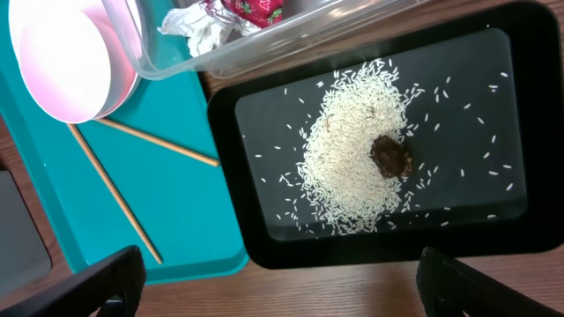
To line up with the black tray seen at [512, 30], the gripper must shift right.
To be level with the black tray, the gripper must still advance 17.0 cm.
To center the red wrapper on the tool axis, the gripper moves 2.1 cm to the left and 8.0 cm up.
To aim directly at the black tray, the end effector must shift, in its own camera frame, up.
